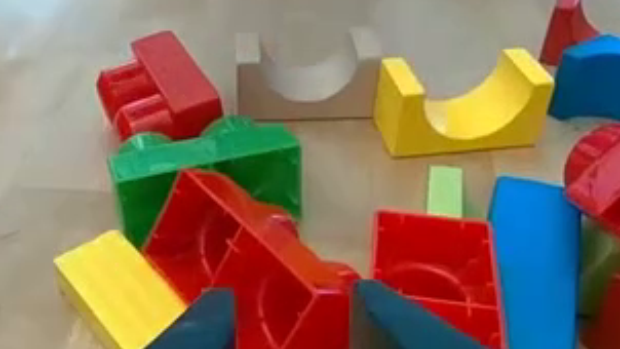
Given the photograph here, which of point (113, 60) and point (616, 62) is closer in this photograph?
point (616, 62)

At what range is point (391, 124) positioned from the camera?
0.892 ft

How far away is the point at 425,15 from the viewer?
38.2 centimetres

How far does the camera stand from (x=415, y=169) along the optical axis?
268 millimetres

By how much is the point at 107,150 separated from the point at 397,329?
8.18 inches

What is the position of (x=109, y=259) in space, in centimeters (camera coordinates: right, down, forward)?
(-6.2, 2.6, 19.9)

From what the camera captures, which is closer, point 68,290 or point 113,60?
point 68,290

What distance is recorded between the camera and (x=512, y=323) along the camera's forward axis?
0.177 m

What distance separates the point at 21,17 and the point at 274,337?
0.937ft

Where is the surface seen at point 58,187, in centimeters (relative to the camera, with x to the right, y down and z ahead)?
(-9.8, 0.5, 24.9)

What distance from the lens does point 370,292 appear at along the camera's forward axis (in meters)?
0.102

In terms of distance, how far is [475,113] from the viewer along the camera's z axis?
283mm

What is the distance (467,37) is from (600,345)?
204 millimetres

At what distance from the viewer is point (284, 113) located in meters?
0.291

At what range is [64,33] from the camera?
354 mm

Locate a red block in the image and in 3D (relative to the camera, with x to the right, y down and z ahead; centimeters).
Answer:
(257, 280), at (-1.4, 2.8, 17.5)

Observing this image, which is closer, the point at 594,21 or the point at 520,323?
the point at 520,323

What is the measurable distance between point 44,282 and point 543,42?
0.273 metres
